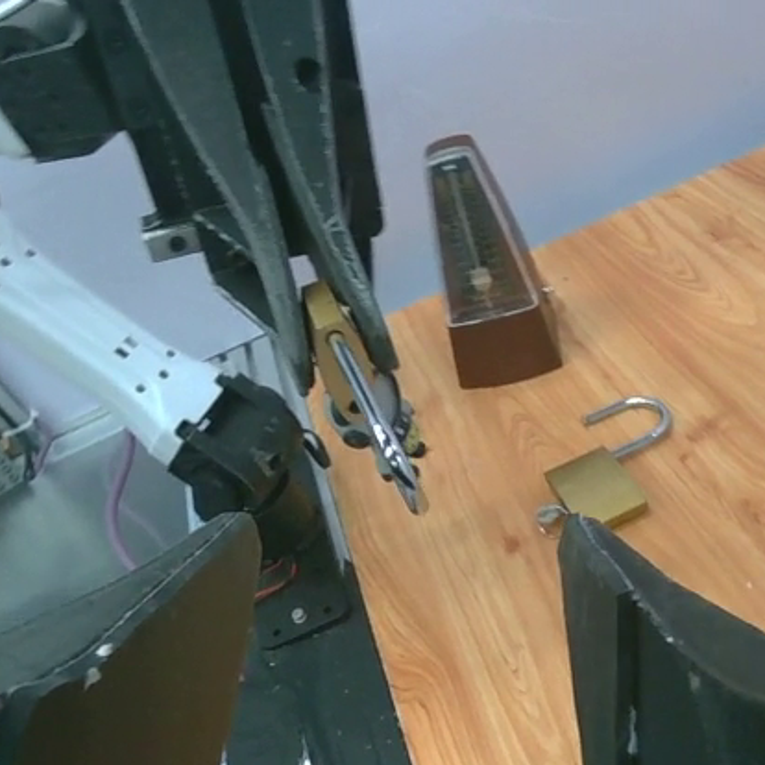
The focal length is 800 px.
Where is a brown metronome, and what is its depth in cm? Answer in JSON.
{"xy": [494, 291], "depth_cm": 65.1}
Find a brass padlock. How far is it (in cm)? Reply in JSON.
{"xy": [592, 485], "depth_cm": 56.9}
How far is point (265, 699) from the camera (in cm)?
54.2
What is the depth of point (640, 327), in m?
0.694
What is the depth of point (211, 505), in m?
0.558
